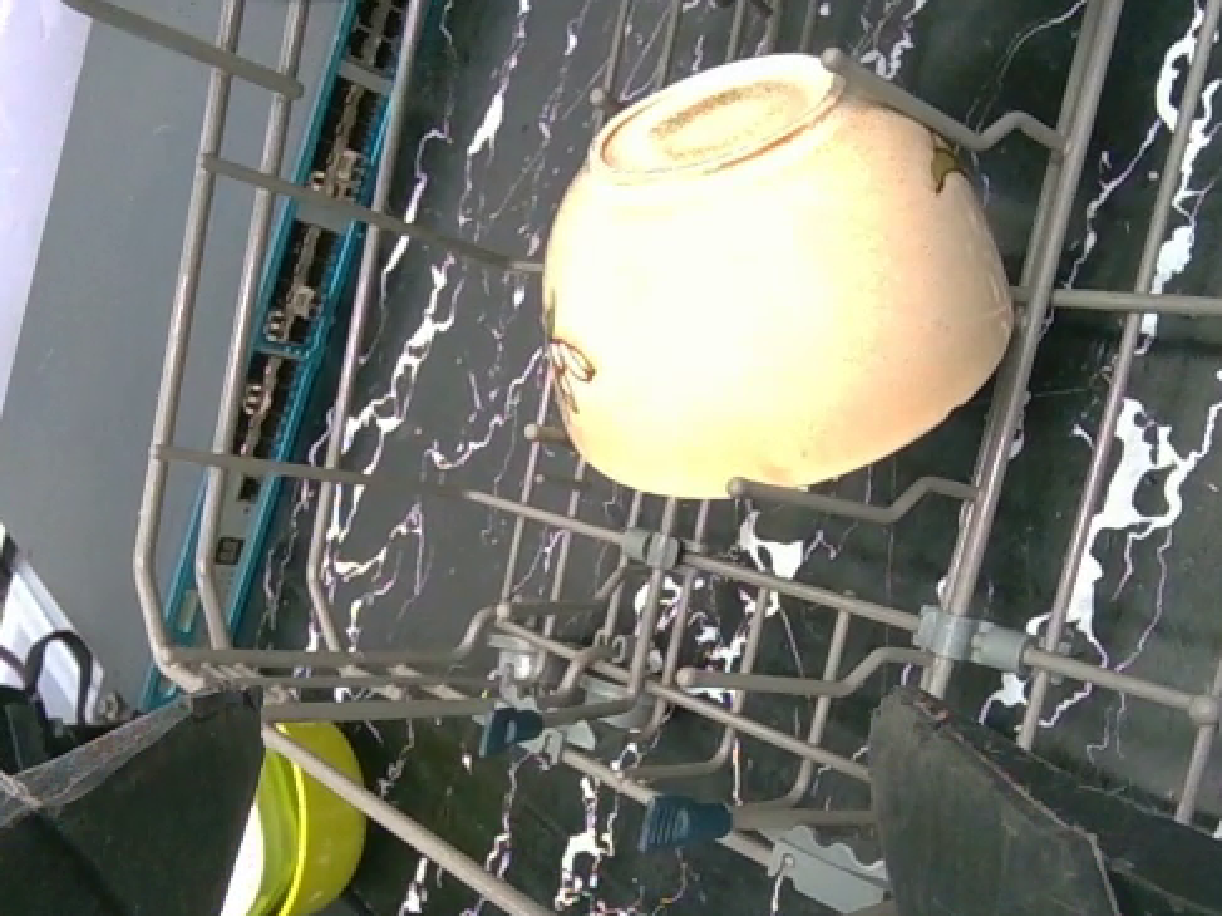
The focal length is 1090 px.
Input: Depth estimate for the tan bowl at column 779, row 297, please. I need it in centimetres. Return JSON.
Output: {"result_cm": 22.2}
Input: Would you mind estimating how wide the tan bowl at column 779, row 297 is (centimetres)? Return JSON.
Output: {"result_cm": 9.9}
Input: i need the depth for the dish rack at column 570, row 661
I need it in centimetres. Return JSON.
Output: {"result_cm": 41.3}
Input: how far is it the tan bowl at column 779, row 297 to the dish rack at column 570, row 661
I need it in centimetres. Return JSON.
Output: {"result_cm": 21.7}
